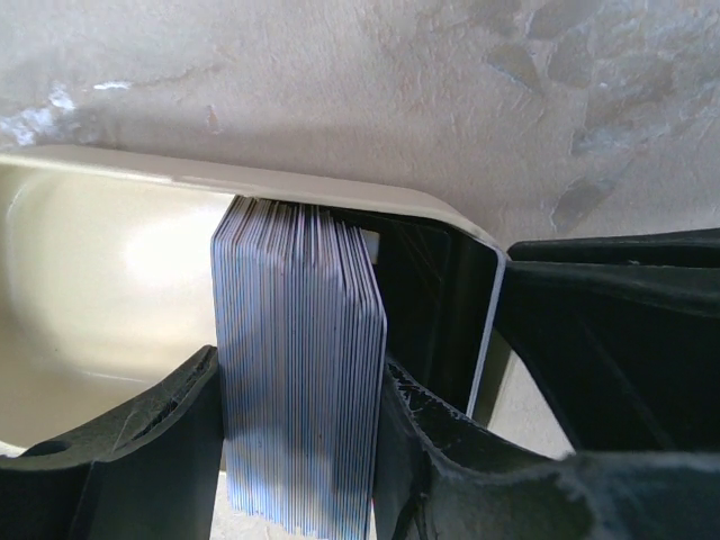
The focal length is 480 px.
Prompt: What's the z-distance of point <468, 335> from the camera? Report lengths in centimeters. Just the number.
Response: 14.2

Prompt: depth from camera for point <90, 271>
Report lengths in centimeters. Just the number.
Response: 17.5

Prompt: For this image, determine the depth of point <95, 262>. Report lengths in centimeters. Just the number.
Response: 17.4

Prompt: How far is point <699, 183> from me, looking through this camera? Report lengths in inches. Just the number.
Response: 7.2

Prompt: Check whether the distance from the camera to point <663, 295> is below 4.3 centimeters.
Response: nope

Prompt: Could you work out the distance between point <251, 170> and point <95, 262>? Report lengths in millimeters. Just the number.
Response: 71

